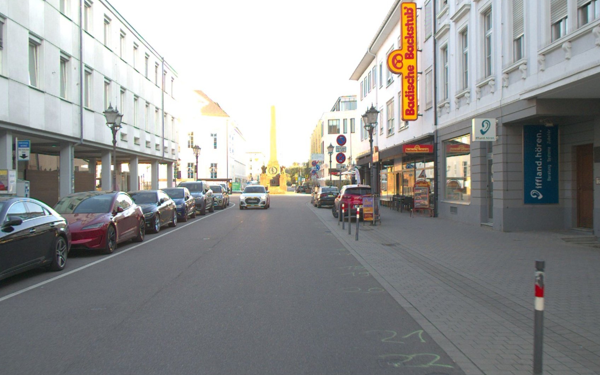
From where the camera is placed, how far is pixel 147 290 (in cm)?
845

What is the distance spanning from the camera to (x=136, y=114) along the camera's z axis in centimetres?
4031

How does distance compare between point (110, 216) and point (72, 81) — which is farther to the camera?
point (72, 81)

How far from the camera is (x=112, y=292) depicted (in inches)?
325

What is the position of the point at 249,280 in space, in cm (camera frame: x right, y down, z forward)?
(-82, 144, 934)

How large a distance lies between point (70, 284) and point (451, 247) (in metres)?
9.15

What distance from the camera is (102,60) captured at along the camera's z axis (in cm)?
3206

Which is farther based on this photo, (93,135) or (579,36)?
(93,135)

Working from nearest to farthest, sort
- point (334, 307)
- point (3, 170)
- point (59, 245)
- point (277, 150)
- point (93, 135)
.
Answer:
point (334, 307) → point (59, 245) → point (3, 170) → point (93, 135) → point (277, 150)

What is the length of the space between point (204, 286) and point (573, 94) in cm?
1137

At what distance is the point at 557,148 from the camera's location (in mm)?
18157

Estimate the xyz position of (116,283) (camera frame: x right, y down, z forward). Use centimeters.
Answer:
(-296, 147, 924)

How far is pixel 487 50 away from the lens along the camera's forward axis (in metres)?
20.1

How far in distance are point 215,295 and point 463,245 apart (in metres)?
8.48

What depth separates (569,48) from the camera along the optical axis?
45.1ft

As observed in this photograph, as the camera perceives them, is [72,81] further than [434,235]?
Yes

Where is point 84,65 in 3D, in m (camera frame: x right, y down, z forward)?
(-11.04, -5.95, 29.26)

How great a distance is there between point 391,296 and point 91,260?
7.32 meters

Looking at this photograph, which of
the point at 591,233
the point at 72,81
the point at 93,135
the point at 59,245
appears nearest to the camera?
the point at 59,245

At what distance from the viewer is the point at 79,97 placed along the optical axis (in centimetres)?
2857

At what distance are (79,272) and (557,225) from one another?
47.4ft

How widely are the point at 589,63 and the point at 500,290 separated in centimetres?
703

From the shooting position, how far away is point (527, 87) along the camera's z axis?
16.3 m
